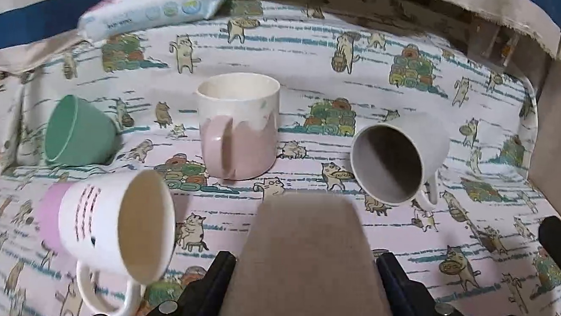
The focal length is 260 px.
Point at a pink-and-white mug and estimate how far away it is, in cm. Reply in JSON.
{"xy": [237, 130], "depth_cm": 22.0}
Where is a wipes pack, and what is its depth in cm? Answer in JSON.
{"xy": [152, 7], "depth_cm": 21.5}
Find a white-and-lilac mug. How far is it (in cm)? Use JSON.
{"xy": [110, 227], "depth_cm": 11.7}
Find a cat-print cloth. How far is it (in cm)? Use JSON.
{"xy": [453, 270], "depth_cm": 20.0}
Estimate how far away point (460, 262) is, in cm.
20.6
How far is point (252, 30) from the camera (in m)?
0.260
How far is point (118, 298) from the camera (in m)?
0.146
